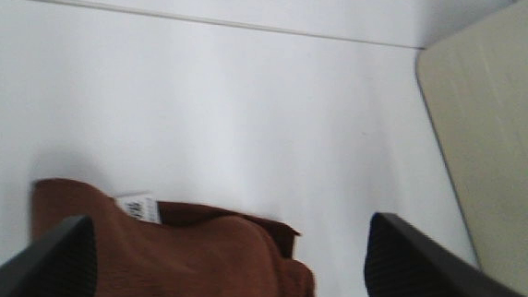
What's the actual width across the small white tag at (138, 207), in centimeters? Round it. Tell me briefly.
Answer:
The span of the small white tag at (138, 207) from edge to edge is 2 cm.
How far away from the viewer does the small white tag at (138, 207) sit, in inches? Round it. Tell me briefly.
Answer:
The z-distance from the camera to the small white tag at (138, 207) is 11 in.
